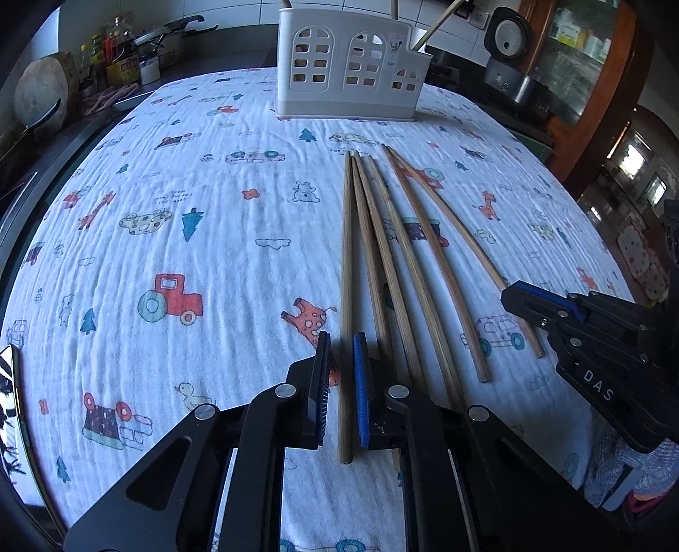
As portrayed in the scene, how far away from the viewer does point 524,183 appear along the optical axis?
0.283 meters

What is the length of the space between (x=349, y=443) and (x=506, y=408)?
0.095m

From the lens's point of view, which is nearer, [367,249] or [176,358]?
[176,358]

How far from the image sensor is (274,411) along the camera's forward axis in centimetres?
6.5

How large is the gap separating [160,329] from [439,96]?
650mm

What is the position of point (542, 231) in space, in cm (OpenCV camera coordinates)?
(22.0, -4.8, 22.4)

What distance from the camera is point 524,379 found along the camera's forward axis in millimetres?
128

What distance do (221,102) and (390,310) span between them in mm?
382

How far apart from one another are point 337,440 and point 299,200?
0.158m

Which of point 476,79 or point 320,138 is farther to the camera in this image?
point 476,79

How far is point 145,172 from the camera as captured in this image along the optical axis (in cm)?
19.1

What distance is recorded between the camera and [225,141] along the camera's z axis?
0.228m

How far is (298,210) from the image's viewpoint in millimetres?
180

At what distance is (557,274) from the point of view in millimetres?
190

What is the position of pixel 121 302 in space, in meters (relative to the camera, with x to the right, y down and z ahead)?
(-0.138, 0.017, 0.119)

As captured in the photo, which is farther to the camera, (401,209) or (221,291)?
(401,209)

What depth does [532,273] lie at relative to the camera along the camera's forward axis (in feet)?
0.599
